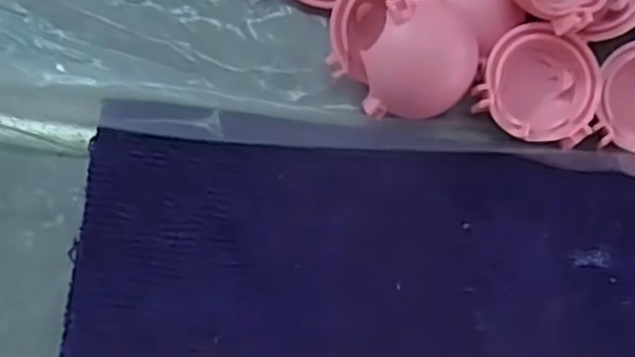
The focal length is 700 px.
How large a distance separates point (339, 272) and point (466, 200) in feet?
0.120

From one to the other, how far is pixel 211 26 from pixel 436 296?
90 mm

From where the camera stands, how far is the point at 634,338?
0.566 ft

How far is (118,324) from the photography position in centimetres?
16.1

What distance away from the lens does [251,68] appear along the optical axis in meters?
0.183

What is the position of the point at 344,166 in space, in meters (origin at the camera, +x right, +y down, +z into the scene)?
(0.007, -0.003, 0.172)

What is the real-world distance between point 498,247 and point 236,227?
65 mm

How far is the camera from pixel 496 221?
6.83 inches

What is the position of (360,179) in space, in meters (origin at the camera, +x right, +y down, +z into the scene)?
(0.011, 0.000, 0.172)

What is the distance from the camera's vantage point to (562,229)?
0.174 metres

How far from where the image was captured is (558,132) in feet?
0.579

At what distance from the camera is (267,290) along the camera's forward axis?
0.546 ft

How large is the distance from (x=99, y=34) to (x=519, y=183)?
0.113 meters

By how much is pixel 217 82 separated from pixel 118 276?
5.5 centimetres

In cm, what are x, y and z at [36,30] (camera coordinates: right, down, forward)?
(-7.1, -3.7, 18.1)

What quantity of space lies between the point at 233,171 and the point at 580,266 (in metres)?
0.091

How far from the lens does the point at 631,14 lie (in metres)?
0.179

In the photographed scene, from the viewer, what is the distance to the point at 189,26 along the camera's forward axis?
184mm
